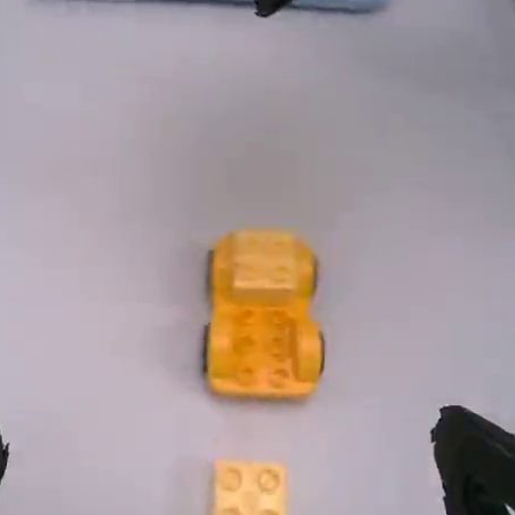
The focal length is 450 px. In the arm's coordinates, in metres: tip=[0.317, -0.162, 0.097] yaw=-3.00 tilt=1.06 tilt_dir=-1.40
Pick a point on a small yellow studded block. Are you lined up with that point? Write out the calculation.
Small yellow studded block: pixel (251, 493)
Spot straight below the gripper: (237, 503)
Offset right in the image ≈ 0.007 m
Offset up in the image ≈ 0.003 m
Image right, in the arm's axes = (cos(yaw), sin(yaw)) = (cos(-3.00), sin(-3.00)) = (-0.990, -0.141)
Image up, in the arm's axes = (-sin(yaw), cos(yaw)) = (0.141, -0.990)
Move = offset right × image right + offset up × image up = 0.007 × (-0.990, -0.141) + 0.003 × (0.141, -0.990) = (-0.007, -0.004) m
Target = tip + move = (0.317, -0.162) + (-0.007, -0.004) = (0.310, -0.166) m
Length of the move = √((-0.007)² + (-0.004)²) = 0.008 m
Lined up (within 0.02 m)? 0.008 < 0.02, so yes
